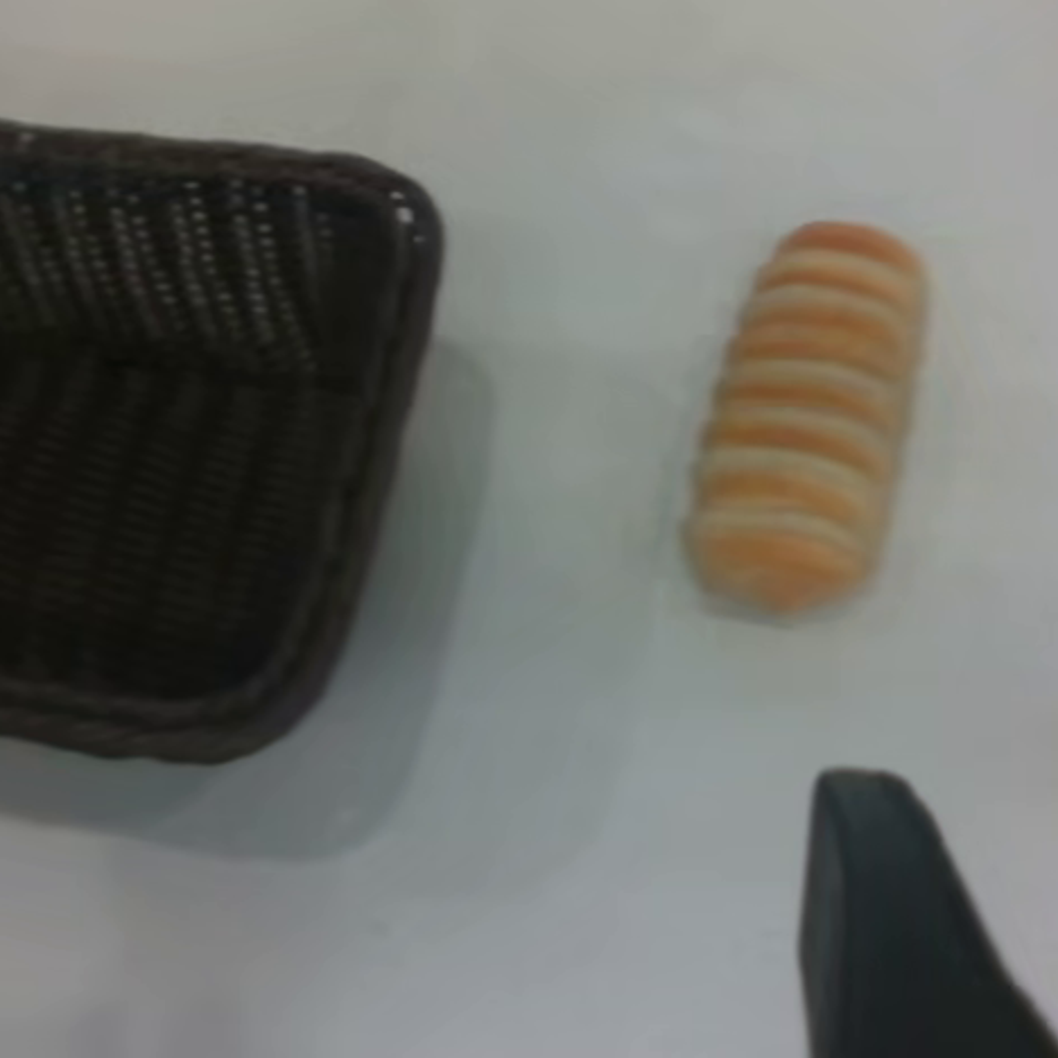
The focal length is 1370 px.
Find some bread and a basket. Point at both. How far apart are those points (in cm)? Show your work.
Bread: pixel (803, 414), depth ≈ 44.0 cm
Basket: pixel (410, 337), depth ≈ 40.0 cm
Difference in the image plane ≈ 12.5 cm
Depth difference = 44.0 - 40.0 = 4.0 cm
Total distance = √(difference in the image plane² + depth difference²) = √(12.5² + 4.0²) = 13.1 cm
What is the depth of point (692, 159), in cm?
55.4
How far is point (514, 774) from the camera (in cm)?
43.2
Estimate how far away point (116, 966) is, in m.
0.416
